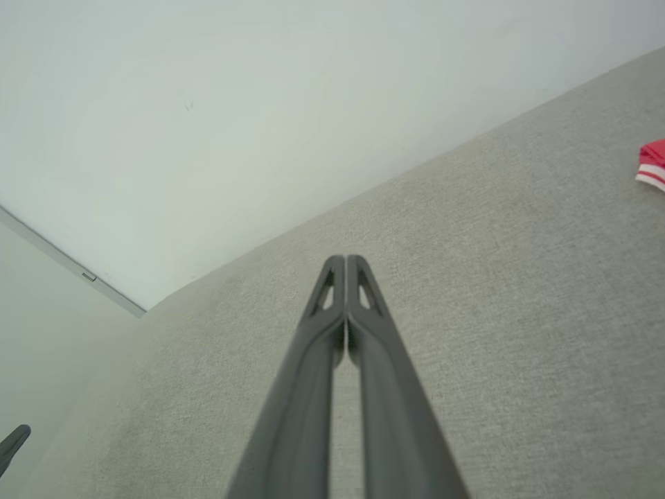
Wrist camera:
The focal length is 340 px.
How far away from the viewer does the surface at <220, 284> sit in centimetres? 57.4 cm
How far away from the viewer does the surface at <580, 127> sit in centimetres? 32.2 cm
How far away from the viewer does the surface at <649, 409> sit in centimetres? 15.3 cm
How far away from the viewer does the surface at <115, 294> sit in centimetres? 110.4 cm
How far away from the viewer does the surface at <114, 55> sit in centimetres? 62.5 cm
